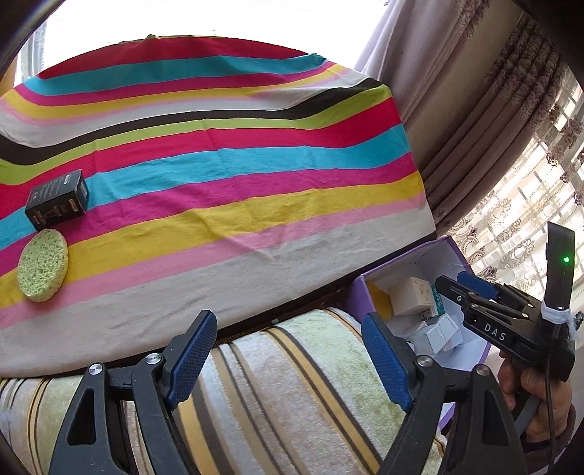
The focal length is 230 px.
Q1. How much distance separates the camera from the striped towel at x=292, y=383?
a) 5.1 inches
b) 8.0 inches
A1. a)

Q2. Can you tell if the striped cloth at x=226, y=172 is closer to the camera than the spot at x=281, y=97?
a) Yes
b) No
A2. a)

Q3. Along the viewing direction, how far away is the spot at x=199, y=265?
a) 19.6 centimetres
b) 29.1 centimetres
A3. a)

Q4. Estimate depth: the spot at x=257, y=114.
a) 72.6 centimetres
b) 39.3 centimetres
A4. b)

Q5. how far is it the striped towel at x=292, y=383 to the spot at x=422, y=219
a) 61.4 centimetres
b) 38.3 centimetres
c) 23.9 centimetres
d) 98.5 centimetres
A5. b)

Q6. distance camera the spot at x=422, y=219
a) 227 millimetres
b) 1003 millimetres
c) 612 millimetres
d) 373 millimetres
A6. d)

